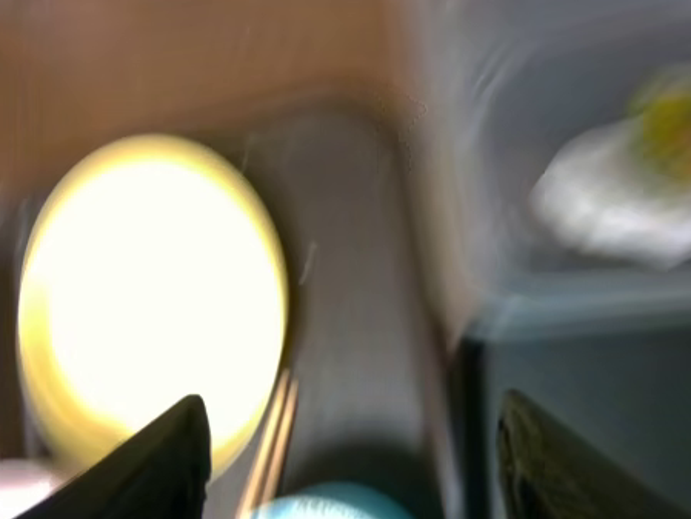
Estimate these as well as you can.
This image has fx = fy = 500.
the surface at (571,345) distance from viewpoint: 23.0 centimetres
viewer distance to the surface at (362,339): 26.1 centimetres
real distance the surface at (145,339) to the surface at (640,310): 26.6 centimetres
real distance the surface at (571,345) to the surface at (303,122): 17.7 centimetres
